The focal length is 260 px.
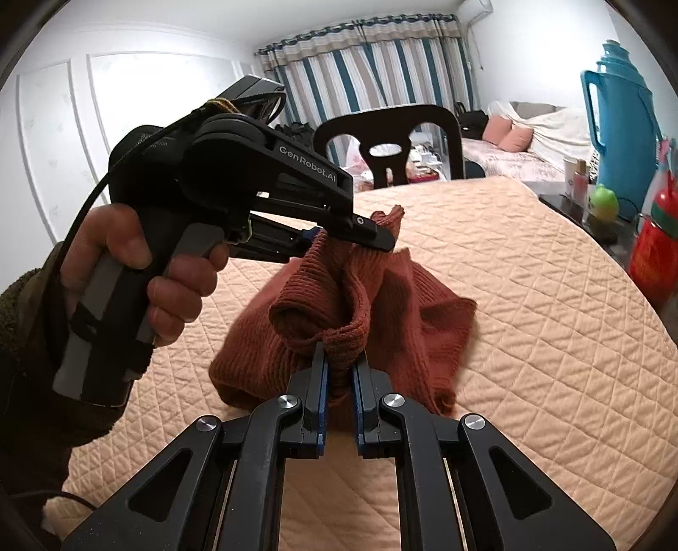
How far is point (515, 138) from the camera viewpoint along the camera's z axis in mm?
1746

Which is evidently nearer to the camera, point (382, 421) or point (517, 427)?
point (382, 421)

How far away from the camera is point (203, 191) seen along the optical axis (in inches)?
3.63

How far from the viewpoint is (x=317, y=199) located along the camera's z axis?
0.129 m

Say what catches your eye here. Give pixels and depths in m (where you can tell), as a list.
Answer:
- chair (387, 139): 0.588 m
- knitted garment (360, 305)

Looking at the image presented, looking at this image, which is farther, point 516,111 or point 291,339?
point 516,111

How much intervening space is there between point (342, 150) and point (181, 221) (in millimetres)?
4141

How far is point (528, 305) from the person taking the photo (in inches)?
7.72

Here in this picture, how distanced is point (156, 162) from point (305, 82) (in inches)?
168.10

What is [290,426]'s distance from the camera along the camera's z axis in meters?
0.072

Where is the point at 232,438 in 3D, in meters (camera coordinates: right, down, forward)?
(-0.032, 0.046, 0.064)

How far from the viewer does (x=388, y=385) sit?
0.091m

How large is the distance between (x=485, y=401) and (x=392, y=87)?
13.707 ft

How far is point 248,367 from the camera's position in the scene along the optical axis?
0.528 feet

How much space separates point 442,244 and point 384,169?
406 millimetres

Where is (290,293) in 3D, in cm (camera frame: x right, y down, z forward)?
(-2.3, 0.4, 12.7)

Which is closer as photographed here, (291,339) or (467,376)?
(291,339)

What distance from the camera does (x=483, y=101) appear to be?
265.9cm
